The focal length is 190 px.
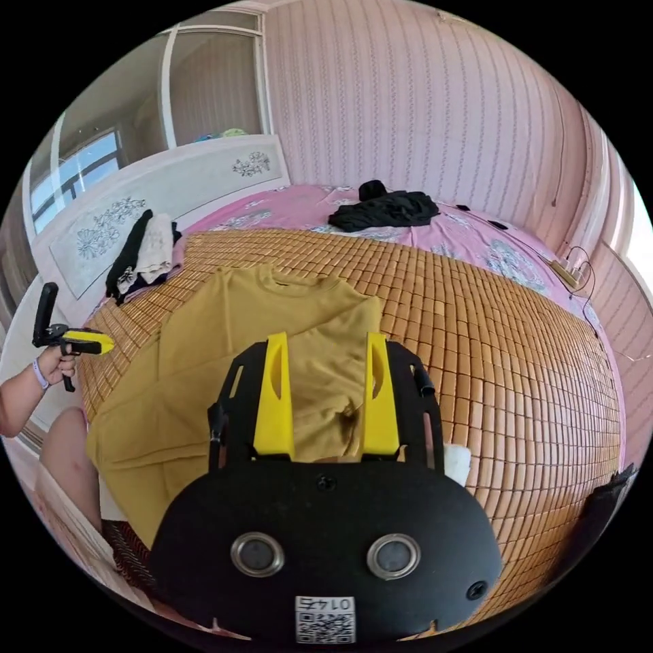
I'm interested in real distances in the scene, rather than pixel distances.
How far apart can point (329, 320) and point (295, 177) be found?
176.5 centimetres

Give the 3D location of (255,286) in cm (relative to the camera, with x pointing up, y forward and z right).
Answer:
(11.4, 41.9, -16.8)

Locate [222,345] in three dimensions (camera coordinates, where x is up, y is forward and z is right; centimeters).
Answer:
(-1.9, 31.0, -18.7)

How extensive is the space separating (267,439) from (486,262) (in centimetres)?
75.4

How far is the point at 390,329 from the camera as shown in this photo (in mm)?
320

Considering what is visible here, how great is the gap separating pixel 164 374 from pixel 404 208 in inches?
36.33

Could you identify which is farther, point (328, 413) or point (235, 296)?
point (235, 296)

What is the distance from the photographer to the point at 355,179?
4.084ft

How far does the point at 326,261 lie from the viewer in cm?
47.7

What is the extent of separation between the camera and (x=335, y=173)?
4.092ft

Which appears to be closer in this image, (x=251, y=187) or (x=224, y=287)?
(x=224, y=287)

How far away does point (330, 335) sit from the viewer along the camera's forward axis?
316 mm

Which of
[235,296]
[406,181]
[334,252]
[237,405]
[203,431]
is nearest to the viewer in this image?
[237,405]

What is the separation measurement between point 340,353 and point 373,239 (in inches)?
17.80

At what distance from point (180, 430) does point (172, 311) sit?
323 millimetres

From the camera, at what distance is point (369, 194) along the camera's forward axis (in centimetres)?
86.6

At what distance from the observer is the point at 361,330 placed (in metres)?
0.319

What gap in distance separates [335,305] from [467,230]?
2.673ft

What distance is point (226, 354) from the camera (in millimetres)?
297

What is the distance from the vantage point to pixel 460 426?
20.2 cm

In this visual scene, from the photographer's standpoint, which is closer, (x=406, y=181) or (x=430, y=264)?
(x=430, y=264)

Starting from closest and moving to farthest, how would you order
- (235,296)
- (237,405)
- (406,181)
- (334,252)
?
(237,405)
(235,296)
(334,252)
(406,181)

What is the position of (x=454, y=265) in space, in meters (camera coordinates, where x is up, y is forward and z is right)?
(0.199, 0.458, 0.365)
